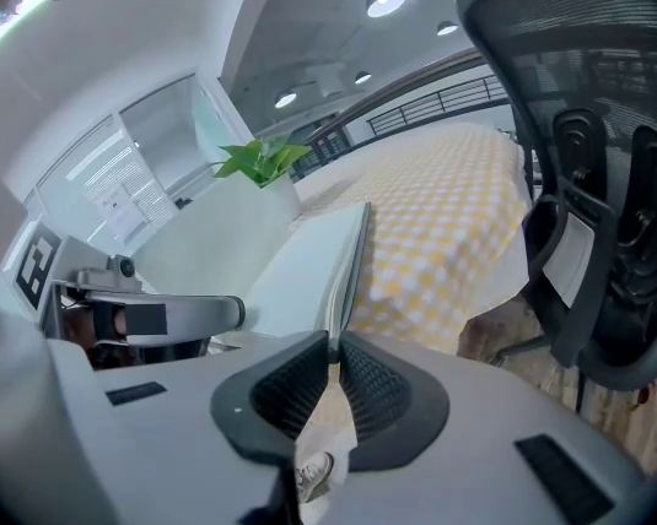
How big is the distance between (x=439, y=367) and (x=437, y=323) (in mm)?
92

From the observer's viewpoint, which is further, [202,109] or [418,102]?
[418,102]

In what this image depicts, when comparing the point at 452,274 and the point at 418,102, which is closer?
the point at 452,274

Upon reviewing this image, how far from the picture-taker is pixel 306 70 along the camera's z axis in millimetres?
3034

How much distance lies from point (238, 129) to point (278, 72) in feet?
10.193

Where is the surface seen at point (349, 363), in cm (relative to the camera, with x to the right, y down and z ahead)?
(1.1, 5.6, 9.7)

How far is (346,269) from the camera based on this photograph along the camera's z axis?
159 mm

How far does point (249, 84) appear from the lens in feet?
8.974

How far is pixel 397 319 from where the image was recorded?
0.141 meters

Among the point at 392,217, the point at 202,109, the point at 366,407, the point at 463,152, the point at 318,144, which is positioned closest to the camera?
the point at 366,407

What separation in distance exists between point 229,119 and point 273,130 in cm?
307.0

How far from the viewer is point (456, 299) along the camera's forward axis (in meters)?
0.146

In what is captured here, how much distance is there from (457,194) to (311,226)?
202 millimetres

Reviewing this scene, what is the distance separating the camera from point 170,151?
2.770 metres

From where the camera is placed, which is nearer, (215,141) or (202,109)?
(202,109)

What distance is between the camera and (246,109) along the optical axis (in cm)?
312.7

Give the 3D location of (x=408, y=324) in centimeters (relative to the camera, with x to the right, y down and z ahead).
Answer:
(6.4, 5.1, 14.2)

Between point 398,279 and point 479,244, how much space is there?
0.079 m

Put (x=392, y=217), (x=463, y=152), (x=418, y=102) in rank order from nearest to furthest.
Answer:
(x=392, y=217)
(x=463, y=152)
(x=418, y=102)

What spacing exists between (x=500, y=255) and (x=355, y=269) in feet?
0.460

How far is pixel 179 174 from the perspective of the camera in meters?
3.106

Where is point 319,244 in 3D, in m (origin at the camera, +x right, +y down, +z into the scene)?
(-0.010, -0.021, 0.219)

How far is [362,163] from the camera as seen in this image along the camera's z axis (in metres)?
0.497
